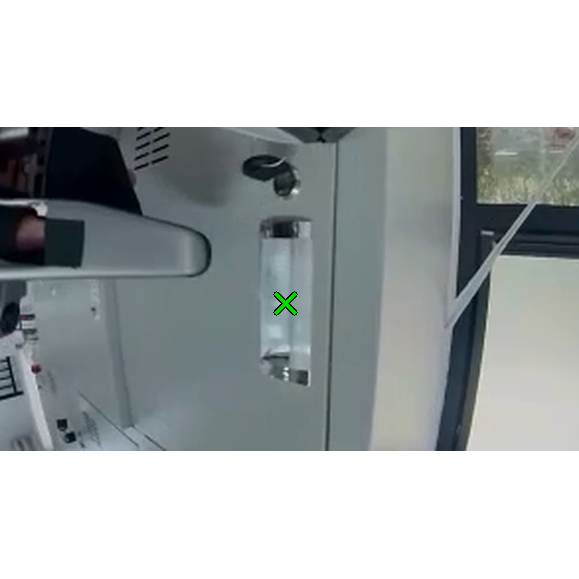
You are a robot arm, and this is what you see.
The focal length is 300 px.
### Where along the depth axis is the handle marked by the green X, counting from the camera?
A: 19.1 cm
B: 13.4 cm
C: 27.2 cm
A

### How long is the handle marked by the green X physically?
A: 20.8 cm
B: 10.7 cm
B

